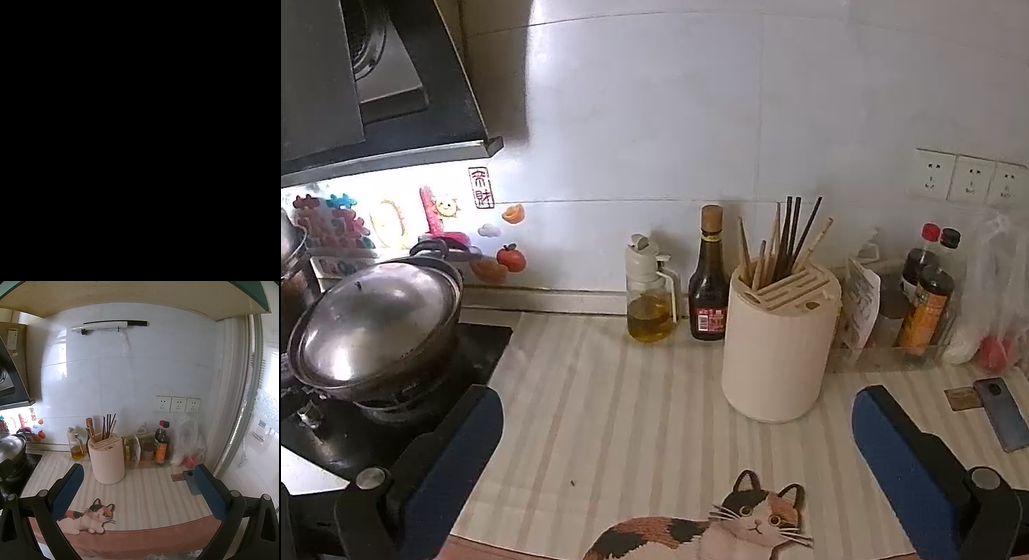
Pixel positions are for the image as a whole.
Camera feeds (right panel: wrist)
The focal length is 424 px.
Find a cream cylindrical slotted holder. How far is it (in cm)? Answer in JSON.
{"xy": [777, 344], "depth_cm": 49.8}
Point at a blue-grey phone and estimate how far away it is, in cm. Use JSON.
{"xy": [1005, 413], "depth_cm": 52.4}
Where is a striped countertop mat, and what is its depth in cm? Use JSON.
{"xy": [603, 403], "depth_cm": 61.9}
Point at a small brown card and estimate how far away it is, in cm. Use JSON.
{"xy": [963, 398], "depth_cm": 57.3}
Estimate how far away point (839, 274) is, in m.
0.668
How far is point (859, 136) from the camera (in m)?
0.590
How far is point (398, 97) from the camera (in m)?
0.487
